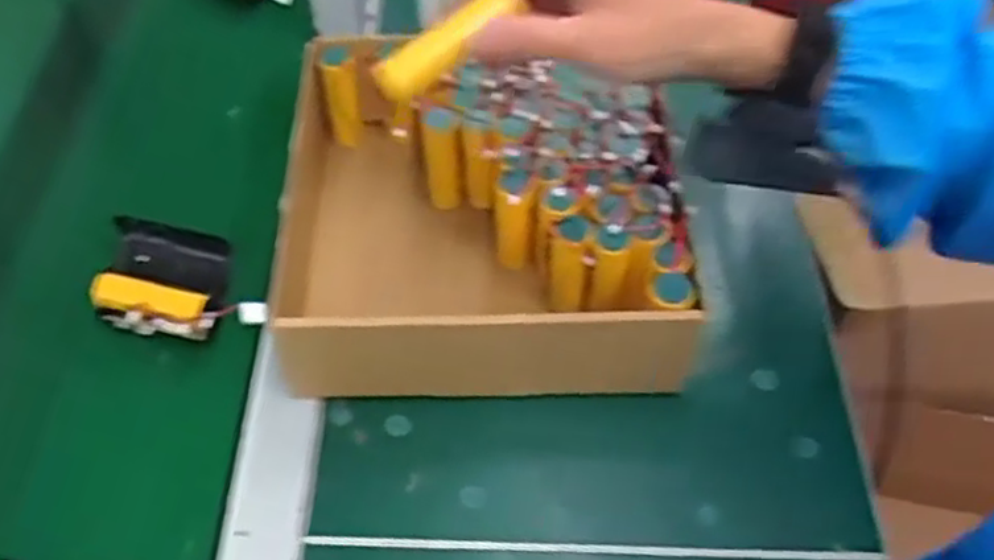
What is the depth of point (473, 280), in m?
0.518
